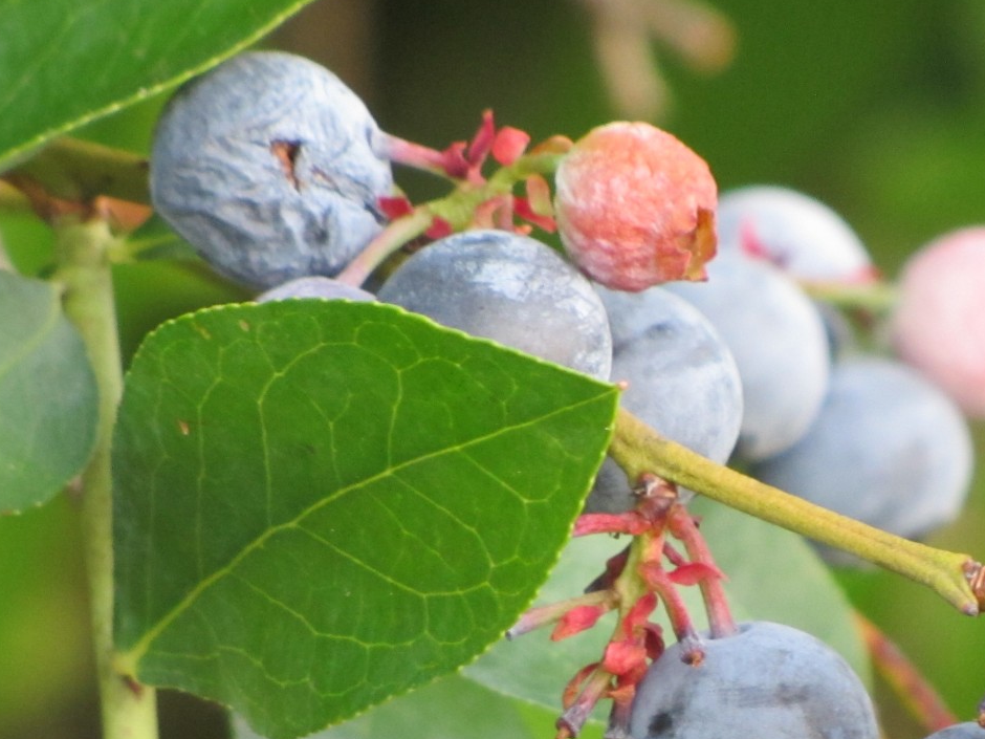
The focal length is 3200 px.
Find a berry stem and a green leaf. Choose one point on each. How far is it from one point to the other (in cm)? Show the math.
Berry stem: at (792, 512), depth ~ 15.1 cm
Green leaf: at (336, 503), depth ~ 16.1 cm
Offset across the image ~ 2.3 cm
Depth offset = 16.1 - 15.1 = 1.0 cm
Straight-line distance = sqrt(offset across the image**2 + depth offset**2) = sqrt(2.3**2 + 1.0**2) = 2.5 cm
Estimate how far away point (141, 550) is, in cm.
17.3
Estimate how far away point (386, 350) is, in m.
0.153
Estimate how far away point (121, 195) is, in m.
0.188
